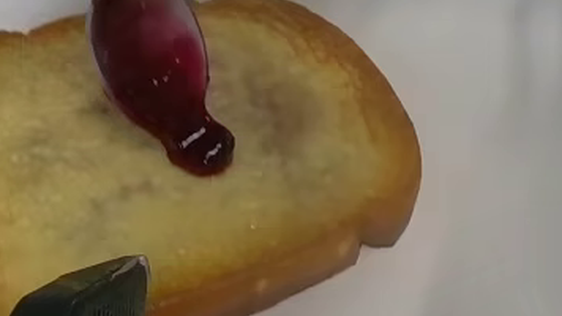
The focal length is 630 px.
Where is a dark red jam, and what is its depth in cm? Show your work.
Location: (152, 60)
Opposite edges: (109, 93), (205, 61)
Size in the image = √((205 − 109)² + (93 − 61)²) = 101 px
True size ≈ 2.6 cm
Distance from the camera = focal length × true size ÷ size in the image = 630 × 2.6 ÷ 101 = 16.2 cm
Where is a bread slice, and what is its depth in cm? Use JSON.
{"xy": [33, 184], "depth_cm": 15.7}
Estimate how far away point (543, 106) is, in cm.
23.3
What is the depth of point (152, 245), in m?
0.15
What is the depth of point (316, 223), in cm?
16.4
